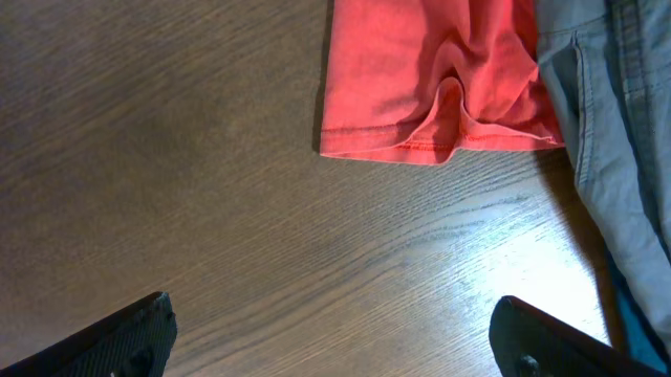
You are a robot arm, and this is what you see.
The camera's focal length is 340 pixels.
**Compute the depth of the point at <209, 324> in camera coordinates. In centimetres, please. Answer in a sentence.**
The camera is separated from the point at <209, 324> by 23.4 cm.

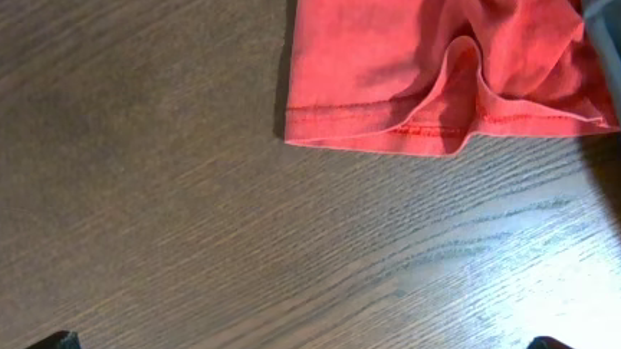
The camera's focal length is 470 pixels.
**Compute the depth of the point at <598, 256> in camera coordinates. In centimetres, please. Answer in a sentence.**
The camera is separated from the point at <598, 256> by 24.0 cm.

